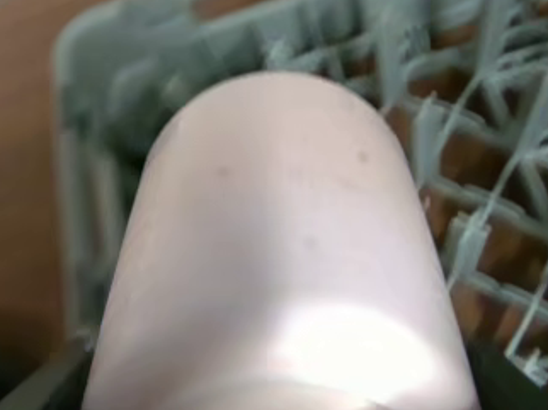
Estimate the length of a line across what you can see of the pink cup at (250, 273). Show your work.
Real size: about 5.6 cm
Endpoints: (116, 273), (441, 273)
Size in pixels = 441 - 116 = 325 px
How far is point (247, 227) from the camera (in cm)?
8.6
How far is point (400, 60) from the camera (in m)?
0.328
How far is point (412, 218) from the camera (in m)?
0.103
